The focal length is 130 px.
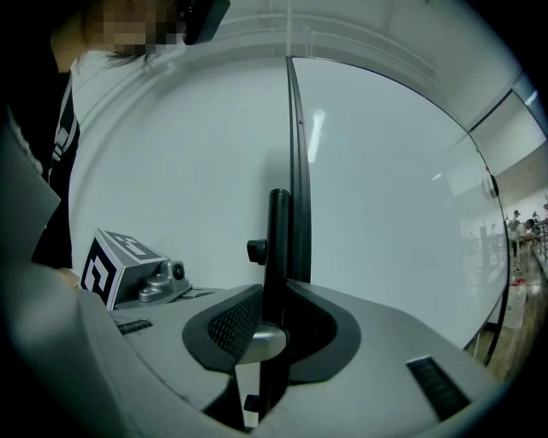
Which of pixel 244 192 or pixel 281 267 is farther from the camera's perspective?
pixel 244 192

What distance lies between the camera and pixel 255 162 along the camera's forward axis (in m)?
0.467

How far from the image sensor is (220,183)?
0.451 m

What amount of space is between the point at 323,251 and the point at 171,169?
0.707 metres

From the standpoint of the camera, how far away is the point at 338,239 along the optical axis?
37.9 cm

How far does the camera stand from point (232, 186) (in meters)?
0.446

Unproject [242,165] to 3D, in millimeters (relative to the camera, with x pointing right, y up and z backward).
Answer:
(-123, 199, -466)

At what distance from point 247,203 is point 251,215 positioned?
0.145 ft

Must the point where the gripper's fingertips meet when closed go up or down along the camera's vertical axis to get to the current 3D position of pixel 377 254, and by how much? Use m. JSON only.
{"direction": "down", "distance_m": 0.069}

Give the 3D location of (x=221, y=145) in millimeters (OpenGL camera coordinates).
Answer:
(-234, 318, -500)

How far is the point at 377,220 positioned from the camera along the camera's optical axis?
38.4cm

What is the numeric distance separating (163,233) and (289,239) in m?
0.538

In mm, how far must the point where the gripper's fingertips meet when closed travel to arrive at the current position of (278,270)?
12

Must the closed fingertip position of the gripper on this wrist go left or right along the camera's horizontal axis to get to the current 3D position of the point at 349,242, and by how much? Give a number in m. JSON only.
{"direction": "right", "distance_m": 0.243}

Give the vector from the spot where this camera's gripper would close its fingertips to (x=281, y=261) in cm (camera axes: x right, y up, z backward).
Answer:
(1.3, 1.4, -0.6)

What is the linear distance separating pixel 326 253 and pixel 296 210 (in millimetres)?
304

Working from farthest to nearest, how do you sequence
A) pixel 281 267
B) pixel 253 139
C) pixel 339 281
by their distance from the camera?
pixel 253 139 > pixel 339 281 > pixel 281 267

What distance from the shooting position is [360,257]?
14.12 inches

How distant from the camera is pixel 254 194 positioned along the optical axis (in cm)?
43.3

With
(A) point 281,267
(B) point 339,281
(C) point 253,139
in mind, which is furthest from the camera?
(C) point 253,139

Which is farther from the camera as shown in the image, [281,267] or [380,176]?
[380,176]

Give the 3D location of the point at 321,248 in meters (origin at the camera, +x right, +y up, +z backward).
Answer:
(0.141, -0.094, -0.375)

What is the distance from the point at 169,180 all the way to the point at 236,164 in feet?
1.046

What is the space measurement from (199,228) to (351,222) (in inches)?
20.25

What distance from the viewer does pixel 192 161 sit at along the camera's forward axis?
486 mm

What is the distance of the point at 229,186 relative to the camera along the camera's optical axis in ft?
1.466
